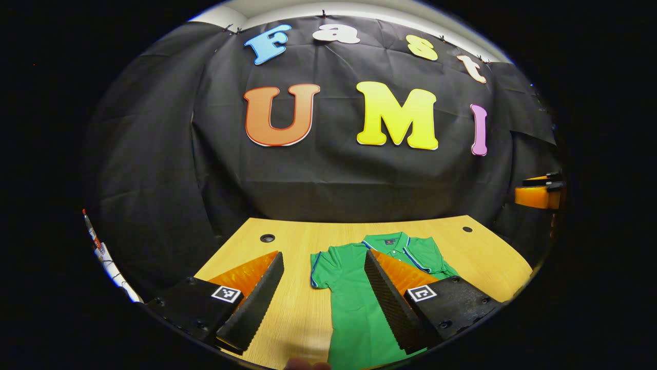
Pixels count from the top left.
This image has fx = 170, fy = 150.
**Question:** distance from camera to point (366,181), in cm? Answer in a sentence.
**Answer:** In this image, the depth of point (366,181) is roughly 59.6 cm.

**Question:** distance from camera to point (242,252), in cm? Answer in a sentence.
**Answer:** In this image, the depth of point (242,252) is roughly 40.8 cm.

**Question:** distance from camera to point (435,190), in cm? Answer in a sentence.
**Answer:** In this image, the depth of point (435,190) is roughly 58.9 cm.

